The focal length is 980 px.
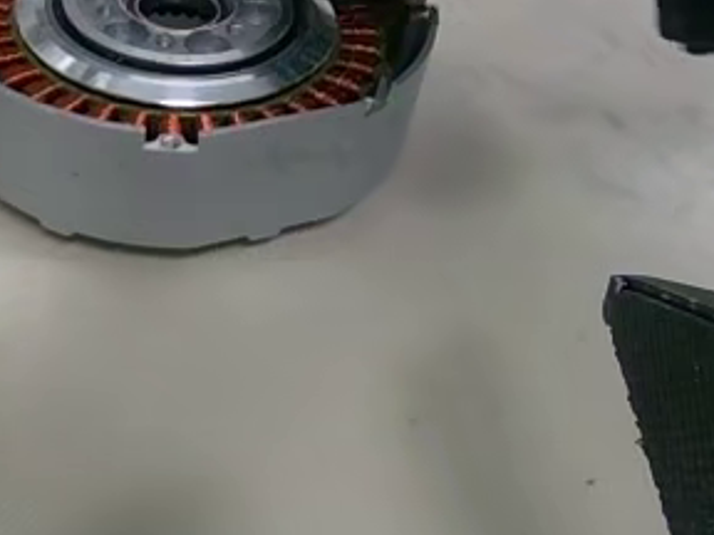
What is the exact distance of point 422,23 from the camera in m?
0.177

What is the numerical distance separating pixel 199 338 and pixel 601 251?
78mm

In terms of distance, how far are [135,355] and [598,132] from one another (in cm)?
11.5

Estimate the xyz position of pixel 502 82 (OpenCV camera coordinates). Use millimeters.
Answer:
(31, -41, 222)

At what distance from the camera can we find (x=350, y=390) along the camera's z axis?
0.152 m

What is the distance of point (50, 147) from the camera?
15.1 centimetres

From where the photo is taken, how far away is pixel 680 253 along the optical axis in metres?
0.190

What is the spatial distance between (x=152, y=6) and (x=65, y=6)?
0.056 ft

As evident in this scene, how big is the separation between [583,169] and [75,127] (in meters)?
0.104

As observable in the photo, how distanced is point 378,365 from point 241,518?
0.036m

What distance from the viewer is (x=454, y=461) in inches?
5.75

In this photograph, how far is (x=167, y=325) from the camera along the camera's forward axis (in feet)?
0.505

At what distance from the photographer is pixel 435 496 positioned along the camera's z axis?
0.141 metres

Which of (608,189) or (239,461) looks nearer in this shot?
(239,461)

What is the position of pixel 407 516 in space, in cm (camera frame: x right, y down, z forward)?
(0.6, 3.4, 13.8)

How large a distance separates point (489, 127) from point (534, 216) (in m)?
0.027

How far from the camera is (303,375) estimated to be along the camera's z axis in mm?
152

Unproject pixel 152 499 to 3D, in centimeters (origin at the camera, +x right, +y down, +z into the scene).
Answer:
(-2.8, 3.1, 13.0)

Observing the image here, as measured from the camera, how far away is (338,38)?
180 millimetres

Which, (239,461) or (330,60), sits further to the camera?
(330,60)
